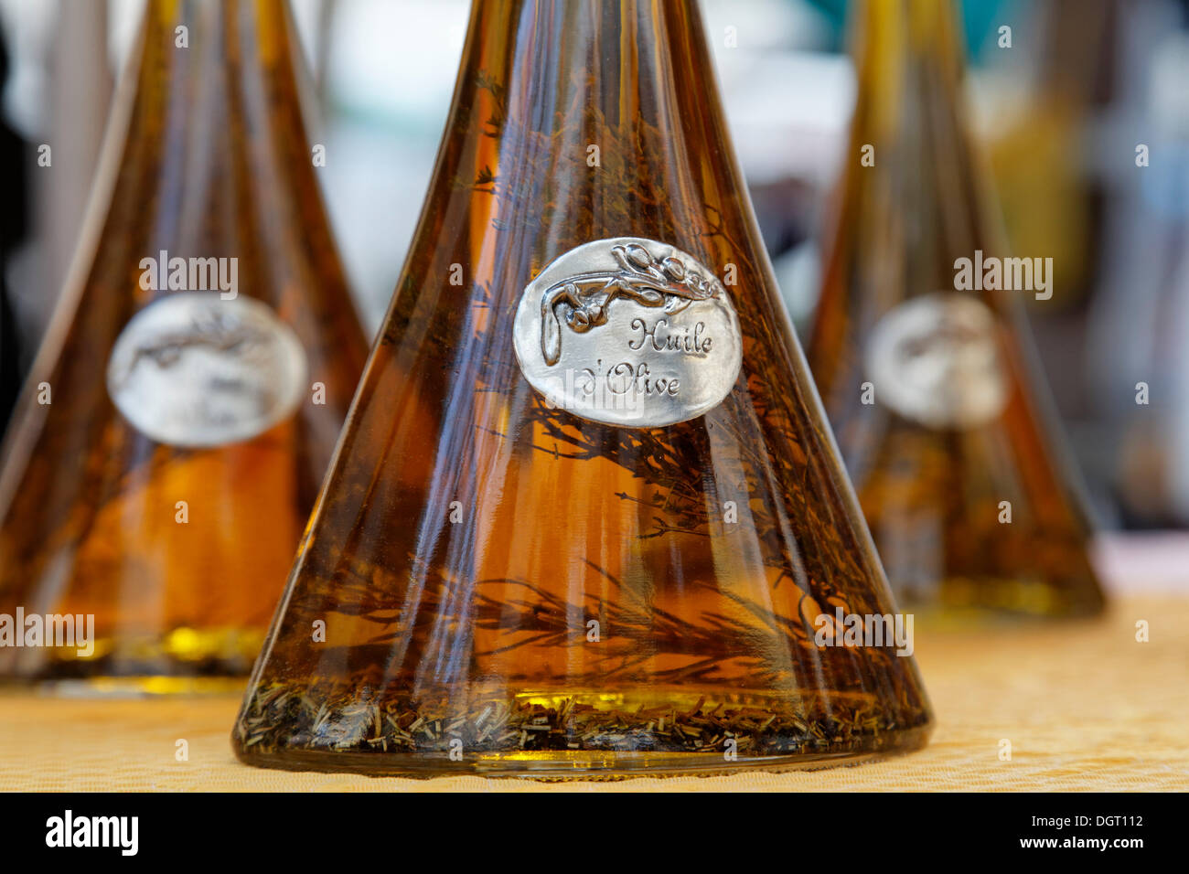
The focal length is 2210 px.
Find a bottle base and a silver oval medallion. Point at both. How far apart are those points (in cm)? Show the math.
Bottle base: pixel (570, 734), depth ~ 33.7 cm
Silver oval medallion: pixel (629, 335), depth ~ 34.6 cm
Gap in the image plane ~ 6.2 cm
Depth gap = 34.6 - 33.7 = 0.9 cm
Distance = sqrt(gap in the image plane**2 + depth gap**2) = sqrt(6.2**2 + 0.9**2) = 6.3 cm
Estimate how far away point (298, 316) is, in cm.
47.2
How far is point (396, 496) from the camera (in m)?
0.355
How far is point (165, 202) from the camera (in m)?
0.467
